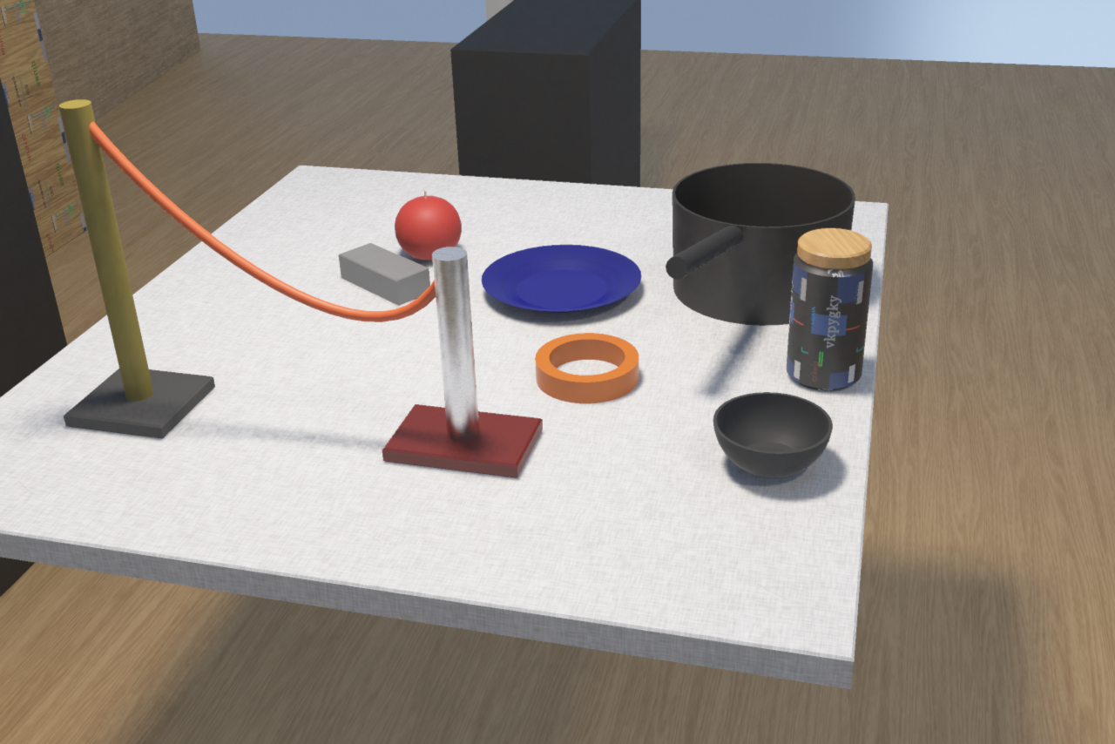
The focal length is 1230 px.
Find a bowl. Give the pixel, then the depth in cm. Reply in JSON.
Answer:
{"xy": [772, 432], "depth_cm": 112.3}

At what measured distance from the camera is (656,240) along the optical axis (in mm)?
1548

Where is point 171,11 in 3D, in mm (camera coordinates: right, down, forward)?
(-1792, -1671, 5711)

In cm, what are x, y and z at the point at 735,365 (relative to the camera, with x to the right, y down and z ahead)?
(18.2, -0.7, 125.7)

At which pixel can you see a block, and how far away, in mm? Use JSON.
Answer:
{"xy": [384, 273], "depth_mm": 1402}

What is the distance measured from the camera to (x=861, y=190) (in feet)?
13.561

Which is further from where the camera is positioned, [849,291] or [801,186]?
[801,186]

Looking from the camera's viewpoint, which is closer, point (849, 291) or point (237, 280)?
point (849, 291)

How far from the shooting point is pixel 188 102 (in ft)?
17.282

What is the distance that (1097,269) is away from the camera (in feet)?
11.588

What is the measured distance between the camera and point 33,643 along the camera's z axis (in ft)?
7.398

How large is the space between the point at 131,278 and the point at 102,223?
270.9cm

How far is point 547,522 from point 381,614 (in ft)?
0.514

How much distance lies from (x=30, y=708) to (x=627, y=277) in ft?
4.539

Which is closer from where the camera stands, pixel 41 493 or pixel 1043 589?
pixel 41 493

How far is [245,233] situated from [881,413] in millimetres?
1746

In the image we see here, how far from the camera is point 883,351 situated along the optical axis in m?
3.139

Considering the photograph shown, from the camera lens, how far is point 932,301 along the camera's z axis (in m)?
3.381

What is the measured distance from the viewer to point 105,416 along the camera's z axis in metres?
1.174
